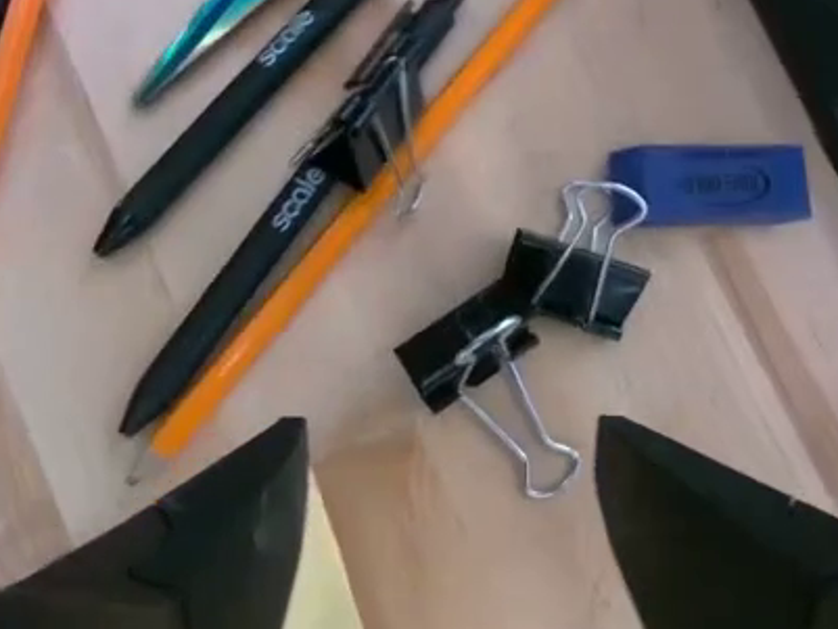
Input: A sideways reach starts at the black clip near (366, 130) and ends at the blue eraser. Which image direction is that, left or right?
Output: right
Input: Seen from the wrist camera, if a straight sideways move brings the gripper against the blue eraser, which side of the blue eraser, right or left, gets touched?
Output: left
